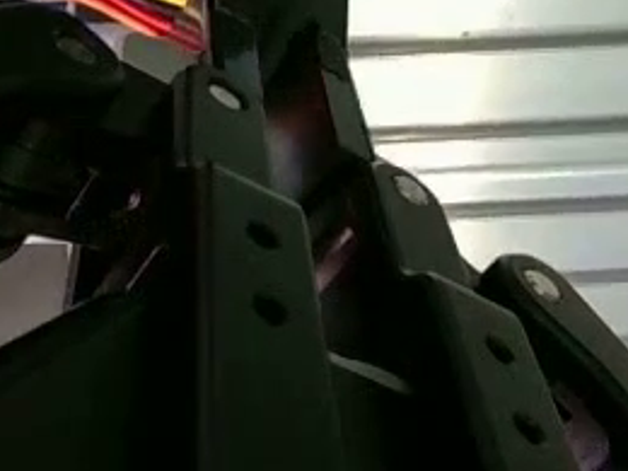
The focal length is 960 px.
In terms of distance to the camera, between the spot at (121,233) and the spot at (233,283) the larger belongs to the spot at (121,233).
Looking at the spot at (73,351) and the spot at (460,192), what sits nearer the lens is the spot at (73,351).
Of the spot at (609,223) and the spot at (344,194), the one in front from the camera's view is the spot at (344,194).
From where the picture was taken, the spot at (109,117) is about 4 inches away.
As the crow flies, the spot at (609,223) to the spot at (73,351) is 15 inches.
In the real scene, the spot at (233,283) and the spot at (344,194) are separated by 2 inches, point to point.
The spot at (109,117) and the spot at (460,192) sit about 12 inches from each other.
